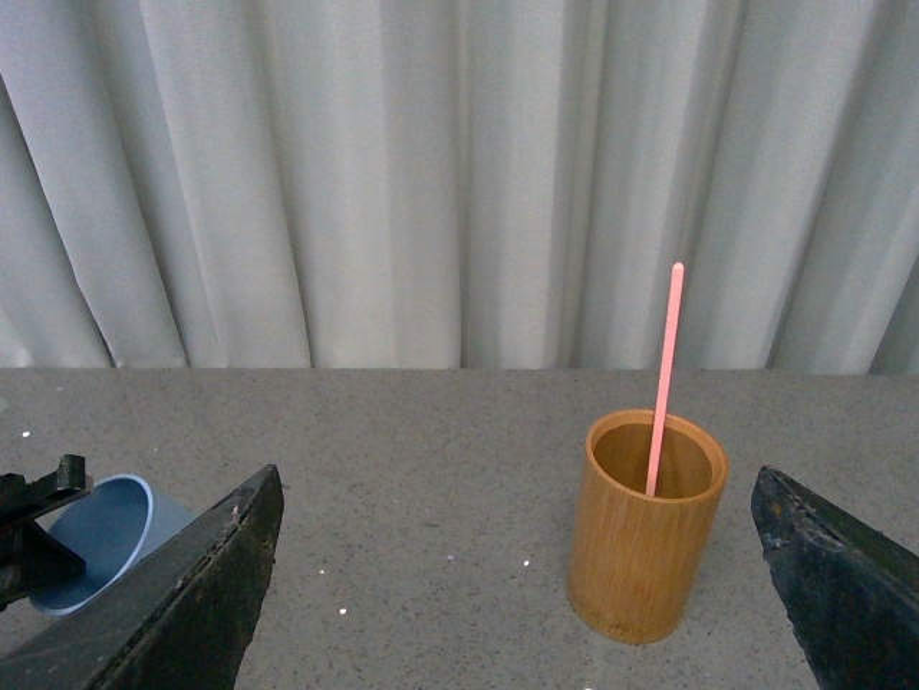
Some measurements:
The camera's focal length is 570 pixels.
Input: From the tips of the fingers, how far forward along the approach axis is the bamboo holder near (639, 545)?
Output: 0.149 m.
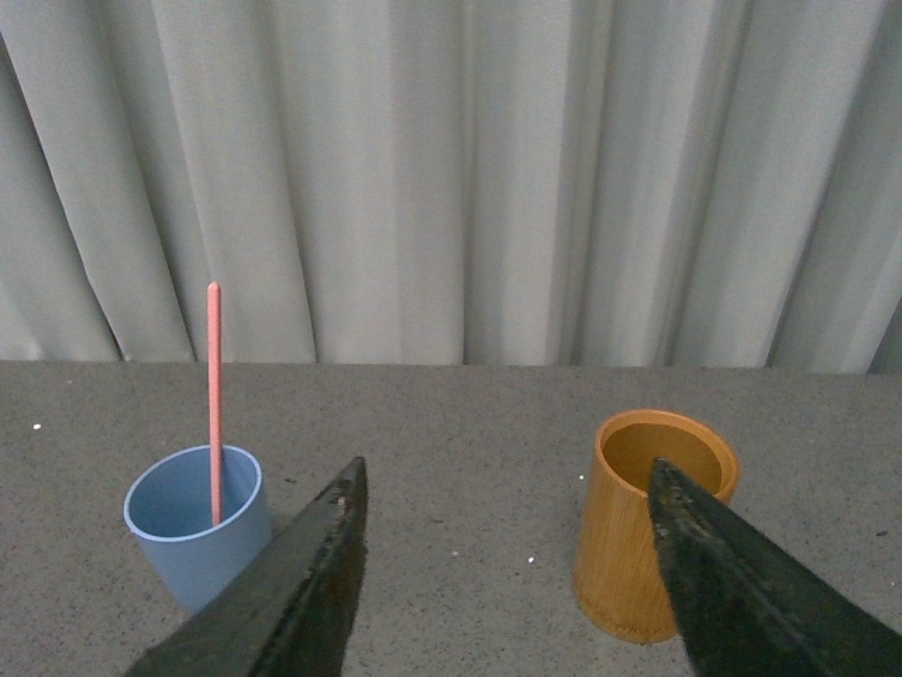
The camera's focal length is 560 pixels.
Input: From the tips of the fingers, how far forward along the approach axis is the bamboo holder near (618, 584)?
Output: 0.147 m.
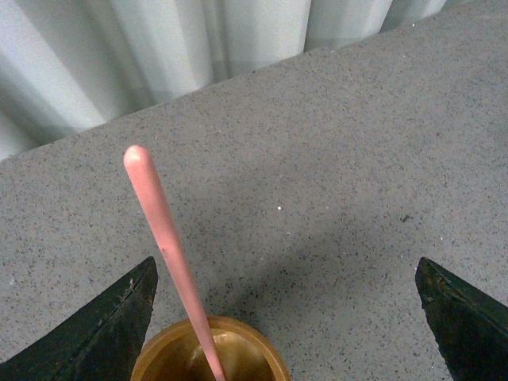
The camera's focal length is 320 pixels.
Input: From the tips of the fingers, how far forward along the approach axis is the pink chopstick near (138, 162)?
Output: 0.006 m.
